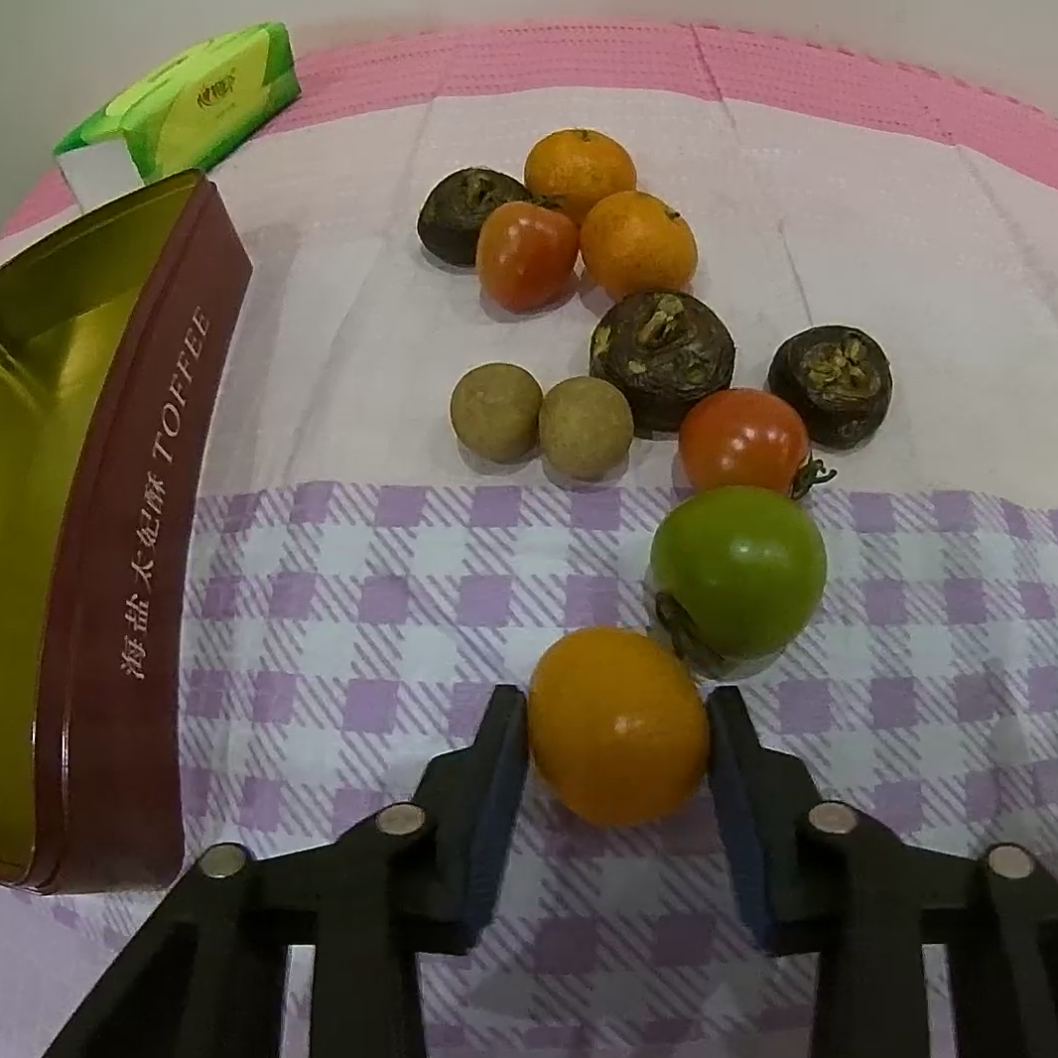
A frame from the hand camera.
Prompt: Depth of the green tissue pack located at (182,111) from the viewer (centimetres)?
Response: 19.3 cm.

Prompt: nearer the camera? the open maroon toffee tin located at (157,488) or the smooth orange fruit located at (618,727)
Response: The smooth orange fruit is closer to the camera.

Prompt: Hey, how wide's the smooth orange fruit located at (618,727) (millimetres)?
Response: About 33 mm.

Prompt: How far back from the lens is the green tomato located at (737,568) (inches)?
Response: Roughly 4.6 in from the viewpoint.

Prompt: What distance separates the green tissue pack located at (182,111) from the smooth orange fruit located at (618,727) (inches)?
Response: I get 14.0 in.

